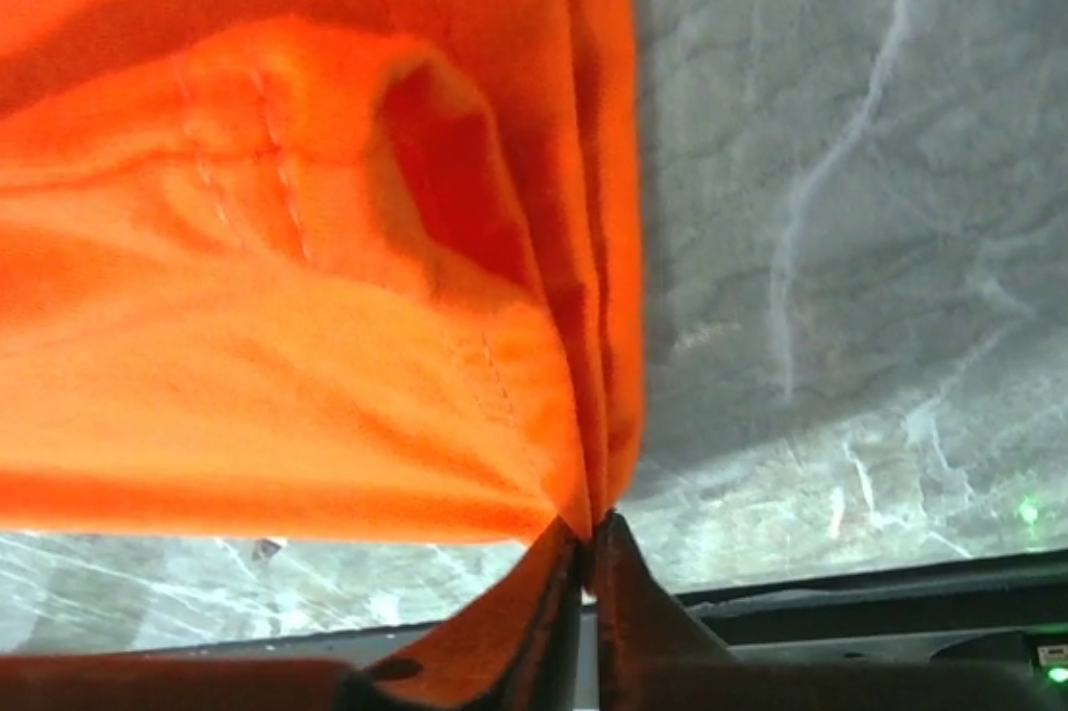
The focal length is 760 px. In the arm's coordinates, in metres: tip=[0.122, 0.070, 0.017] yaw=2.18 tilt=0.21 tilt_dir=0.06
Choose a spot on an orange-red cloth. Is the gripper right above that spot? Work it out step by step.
Orange-red cloth: at (314, 362)
Going straight down, the gripper lands at: (594, 492)
Gap right in the picture ≈ -0.043 m
Gap up in the picture ≈ 0.041 m
Picture right, in the arm's axes = (cos(yaw), sin(yaw)) = (cos(2.18), sin(2.18)) = (-0.572, 0.820)
Picture up, in the arm's axes = (-sin(yaw), cos(yaw)) = (-0.820, -0.572)
Move = gap right × picture right + gap up × picture up = -0.043 × (-0.572, 0.820) + 0.041 × (-0.820, -0.572) = (-0.009, -0.059) m
New position = tip + move = (0.122, 0.070) + (-0.009, -0.059) = (0.113, 0.011) m
Distance to move = √((-0.009)² + (-0.059)²) = 0.060 m
Lined up (within 0.02 m)? 0.060 ≥ 0.02, so no
